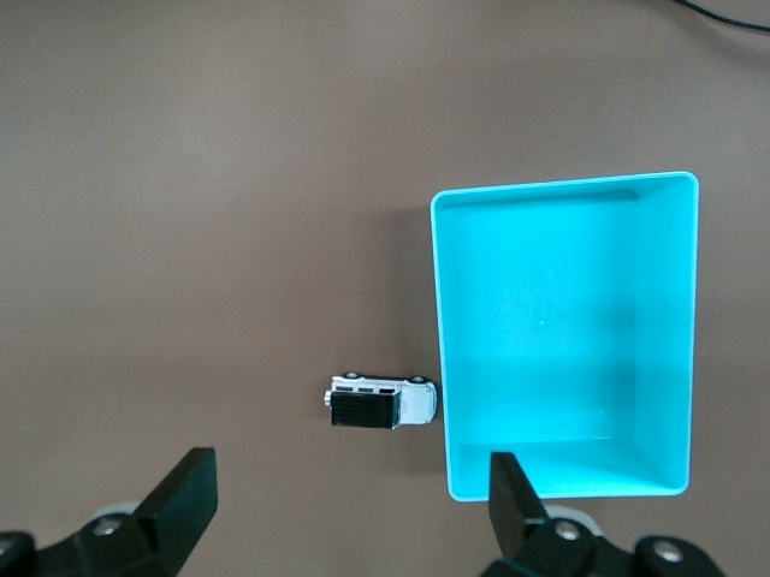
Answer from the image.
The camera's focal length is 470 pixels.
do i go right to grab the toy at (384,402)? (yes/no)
yes

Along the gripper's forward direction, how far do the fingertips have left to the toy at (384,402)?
The forward distance from the fingertips along the gripper's axis to the toy at (384,402) is 35.3 centimeters.

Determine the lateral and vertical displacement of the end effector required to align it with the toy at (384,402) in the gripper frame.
The sideways and vertical offset from the gripper's axis to the toy at (384,402) is 1.0 centimeters to the right and 10.8 centimeters down.

